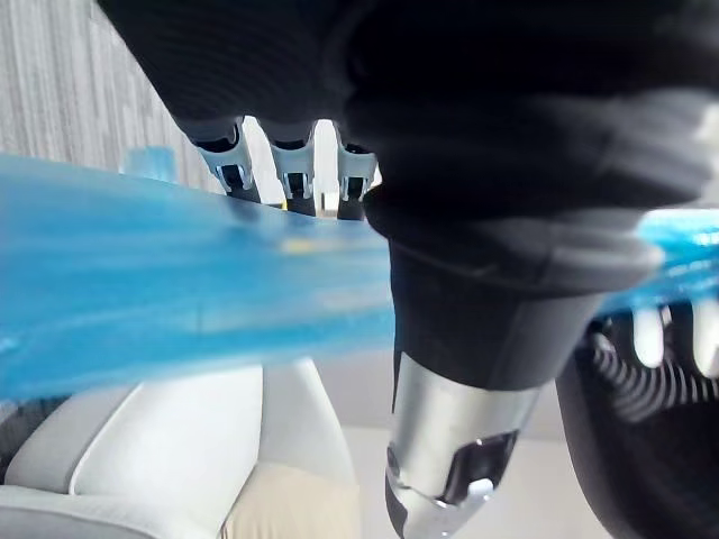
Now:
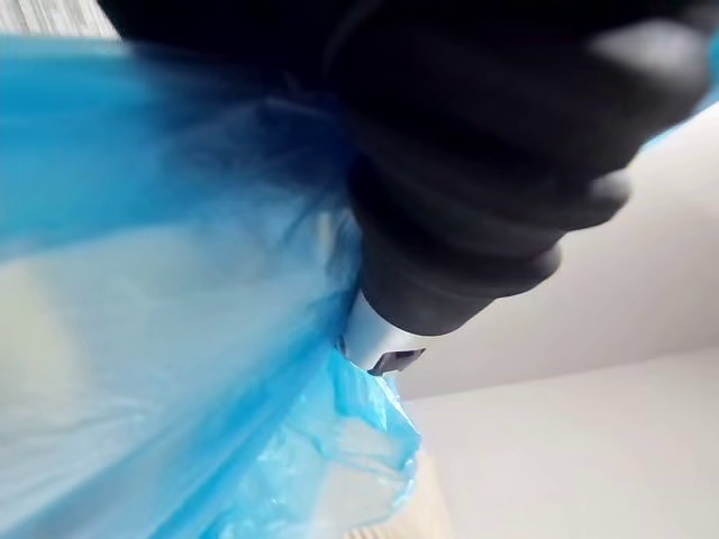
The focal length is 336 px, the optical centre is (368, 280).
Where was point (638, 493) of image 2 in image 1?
out of view
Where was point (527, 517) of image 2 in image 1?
out of view
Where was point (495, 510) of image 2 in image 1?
out of view
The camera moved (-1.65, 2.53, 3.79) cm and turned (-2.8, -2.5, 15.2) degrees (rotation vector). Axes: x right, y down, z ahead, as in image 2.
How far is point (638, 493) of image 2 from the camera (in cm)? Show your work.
In image 1: out of view, so can't triangulate
Estimated depth ≈ 94.5 cm
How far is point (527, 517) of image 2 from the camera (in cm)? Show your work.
In image 1: out of view, so can't triangulate
Estimated depth ≈ 97.0 cm
